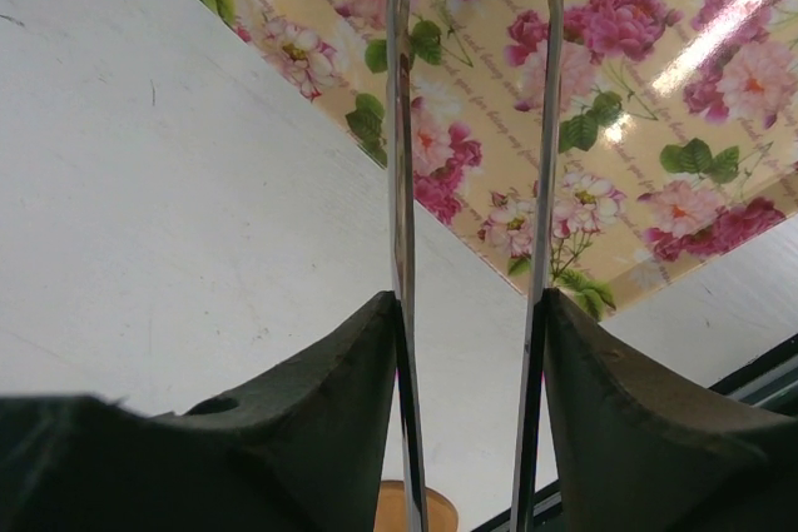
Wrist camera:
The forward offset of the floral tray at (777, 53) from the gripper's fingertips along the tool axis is 11.2 cm.
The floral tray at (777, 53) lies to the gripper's right.
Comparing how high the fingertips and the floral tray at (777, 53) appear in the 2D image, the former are lower.
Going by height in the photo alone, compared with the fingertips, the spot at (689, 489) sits lower.
